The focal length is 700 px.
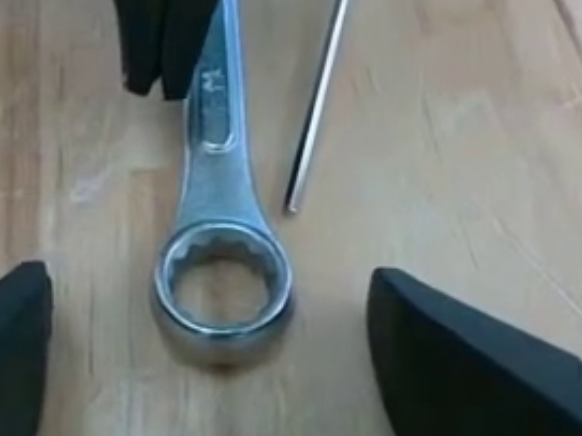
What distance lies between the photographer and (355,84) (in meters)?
0.13

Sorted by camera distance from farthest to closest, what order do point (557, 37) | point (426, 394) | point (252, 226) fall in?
point (557, 37) → point (252, 226) → point (426, 394)

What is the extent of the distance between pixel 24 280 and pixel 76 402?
0.02 m

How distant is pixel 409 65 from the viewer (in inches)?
5.26

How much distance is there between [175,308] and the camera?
0.345 feet

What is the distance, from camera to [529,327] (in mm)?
114

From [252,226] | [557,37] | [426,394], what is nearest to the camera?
[426,394]

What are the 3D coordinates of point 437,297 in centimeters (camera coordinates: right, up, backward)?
(1.9, -1.0, -10.0)

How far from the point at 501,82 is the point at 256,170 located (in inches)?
1.88

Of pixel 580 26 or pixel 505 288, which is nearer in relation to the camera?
pixel 505 288

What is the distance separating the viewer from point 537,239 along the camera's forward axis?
0.396 feet

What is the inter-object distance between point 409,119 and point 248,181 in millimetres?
32

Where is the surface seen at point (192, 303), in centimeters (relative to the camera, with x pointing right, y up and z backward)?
(-1.6, -1.3, -11.0)

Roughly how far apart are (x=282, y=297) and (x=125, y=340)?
0.081 feet

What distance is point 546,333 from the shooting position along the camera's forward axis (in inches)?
4.49

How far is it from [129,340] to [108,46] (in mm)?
58

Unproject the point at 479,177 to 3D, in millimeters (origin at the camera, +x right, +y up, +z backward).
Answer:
(31, 7, -125)

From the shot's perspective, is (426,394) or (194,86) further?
(194,86)

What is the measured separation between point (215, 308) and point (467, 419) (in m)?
0.04

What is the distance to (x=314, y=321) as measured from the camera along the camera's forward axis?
11.1 centimetres

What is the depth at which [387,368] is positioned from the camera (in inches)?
3.99

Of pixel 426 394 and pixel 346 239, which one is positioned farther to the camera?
pixel 346 239

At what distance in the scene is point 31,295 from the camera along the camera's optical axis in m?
0.09
